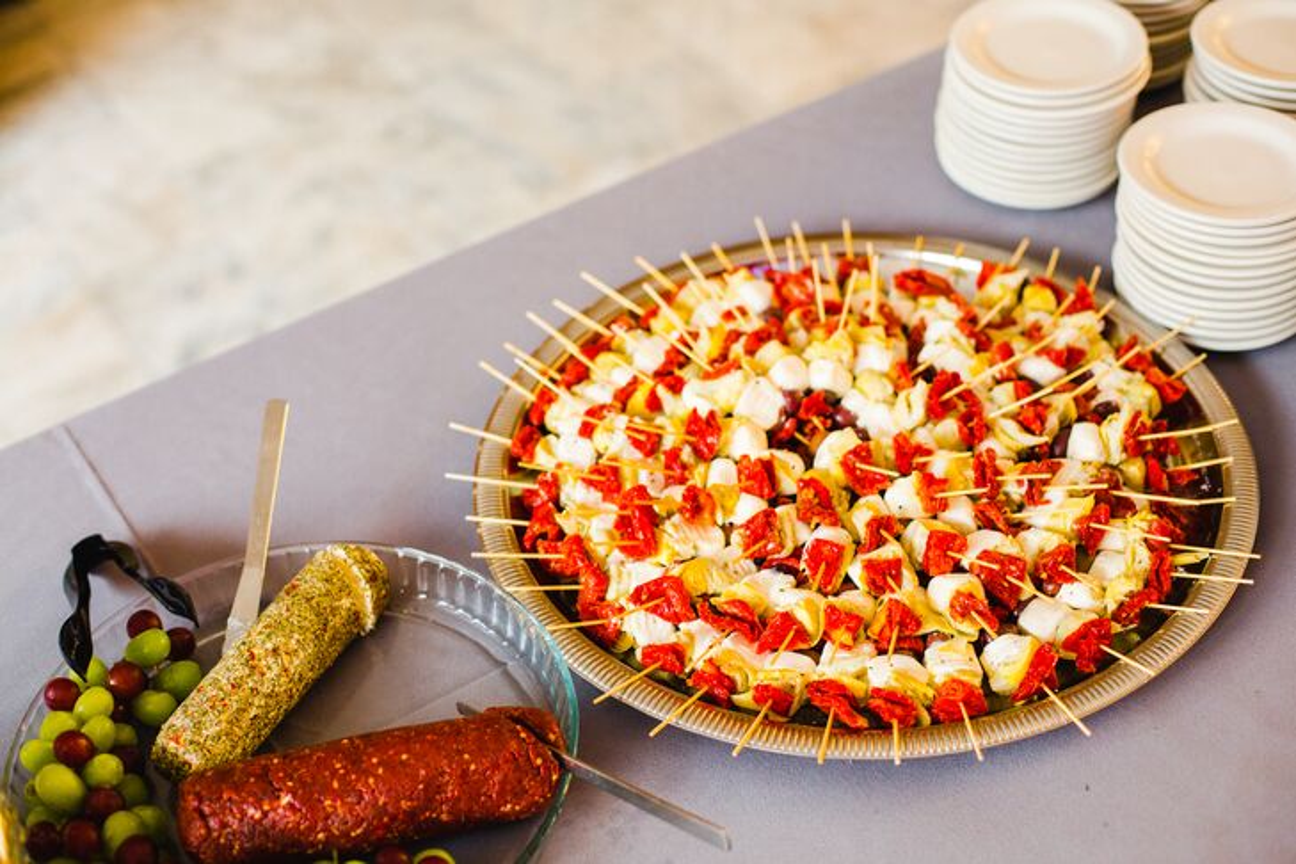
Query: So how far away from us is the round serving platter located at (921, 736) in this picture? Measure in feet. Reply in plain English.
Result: About 4.2 feet.
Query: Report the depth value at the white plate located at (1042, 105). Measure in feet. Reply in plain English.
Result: 5.3 feet from the camera.
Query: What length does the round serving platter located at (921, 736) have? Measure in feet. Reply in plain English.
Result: close to 1.6 feet
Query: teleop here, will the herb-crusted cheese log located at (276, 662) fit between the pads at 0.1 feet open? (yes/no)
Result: no
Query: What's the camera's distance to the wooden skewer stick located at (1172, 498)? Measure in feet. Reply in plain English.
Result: It's about 4.5 feet away.
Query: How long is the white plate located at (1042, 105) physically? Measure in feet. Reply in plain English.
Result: Approximately 0.5 feet.
